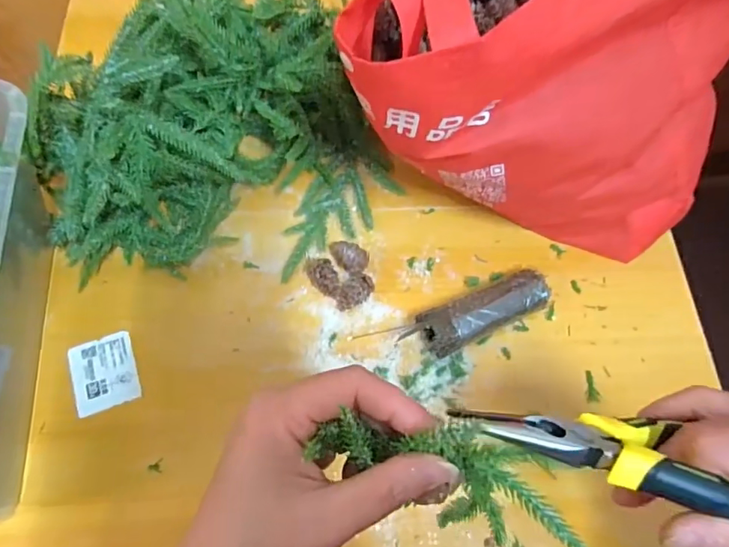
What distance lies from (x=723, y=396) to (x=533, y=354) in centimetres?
18.1

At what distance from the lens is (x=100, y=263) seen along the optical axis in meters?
0.433

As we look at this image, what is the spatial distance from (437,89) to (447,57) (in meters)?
0.023

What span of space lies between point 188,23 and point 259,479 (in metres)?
0.370

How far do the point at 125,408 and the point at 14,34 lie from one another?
20.25 inches

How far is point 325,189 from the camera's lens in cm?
47.4

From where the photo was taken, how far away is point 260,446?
0.609 feet

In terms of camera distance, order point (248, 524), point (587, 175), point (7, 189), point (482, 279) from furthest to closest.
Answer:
point (482, 279) > point (587, 175) > point (7, 189) > point (248, 524)

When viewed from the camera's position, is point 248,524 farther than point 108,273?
No

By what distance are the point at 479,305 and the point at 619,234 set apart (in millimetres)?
143

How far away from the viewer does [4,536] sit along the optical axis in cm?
34.4

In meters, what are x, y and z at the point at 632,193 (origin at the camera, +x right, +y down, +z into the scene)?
(0.214, -0.063, 0.413)

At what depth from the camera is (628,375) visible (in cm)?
41.1

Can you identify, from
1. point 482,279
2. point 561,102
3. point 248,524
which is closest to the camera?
point 248,524

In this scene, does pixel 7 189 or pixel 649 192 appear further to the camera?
pixel 649 192

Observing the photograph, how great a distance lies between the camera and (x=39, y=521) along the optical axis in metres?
0.354

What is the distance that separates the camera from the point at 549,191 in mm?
401

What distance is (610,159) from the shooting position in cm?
38.9

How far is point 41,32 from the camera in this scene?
61.8cm

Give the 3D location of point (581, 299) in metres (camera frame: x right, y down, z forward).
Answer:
(0.186, 0.023, 0.441)

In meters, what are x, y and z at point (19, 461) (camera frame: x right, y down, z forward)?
(-0.256, 0.140, 0.365)

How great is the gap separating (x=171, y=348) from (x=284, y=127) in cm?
20.3

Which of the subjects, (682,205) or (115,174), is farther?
(682,205)
